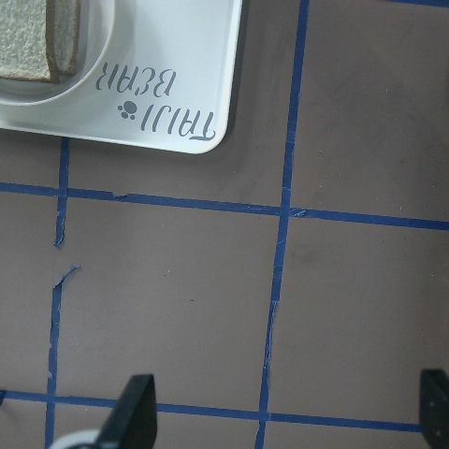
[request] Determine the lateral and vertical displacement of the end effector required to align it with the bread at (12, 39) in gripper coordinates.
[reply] 24.9 centimetres left, 20.9 centimetres up
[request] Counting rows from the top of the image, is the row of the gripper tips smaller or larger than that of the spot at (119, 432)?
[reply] smaller
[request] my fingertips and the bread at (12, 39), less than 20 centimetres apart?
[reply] no
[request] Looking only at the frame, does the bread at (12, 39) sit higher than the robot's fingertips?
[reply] yes
